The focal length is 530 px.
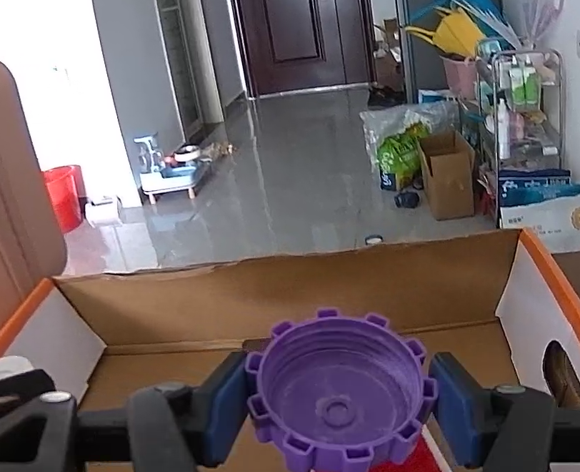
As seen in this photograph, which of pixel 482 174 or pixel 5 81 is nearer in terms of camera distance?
pixel 5 81

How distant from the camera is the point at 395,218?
2.189 metres

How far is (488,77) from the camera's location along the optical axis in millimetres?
1736

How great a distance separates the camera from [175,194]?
289.7cm

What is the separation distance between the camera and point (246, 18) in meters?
4.293

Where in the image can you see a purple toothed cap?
(341, 402)

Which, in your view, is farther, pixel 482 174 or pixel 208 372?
pixel 482 174

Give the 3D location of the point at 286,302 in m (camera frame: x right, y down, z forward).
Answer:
(-0.002, 0.043, 0.340)

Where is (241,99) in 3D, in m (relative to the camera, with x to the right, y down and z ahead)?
(-0.442, -1.215, 4.638)

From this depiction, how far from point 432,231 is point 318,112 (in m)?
2.073

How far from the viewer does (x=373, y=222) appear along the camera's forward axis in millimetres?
2194

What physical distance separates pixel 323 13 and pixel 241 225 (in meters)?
2.558

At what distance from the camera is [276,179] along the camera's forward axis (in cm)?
284.3

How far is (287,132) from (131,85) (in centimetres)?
116.8

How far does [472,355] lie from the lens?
0.308m

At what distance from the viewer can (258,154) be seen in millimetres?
3244

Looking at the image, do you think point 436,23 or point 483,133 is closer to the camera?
point 483,133

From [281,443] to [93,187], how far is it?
9.439ft
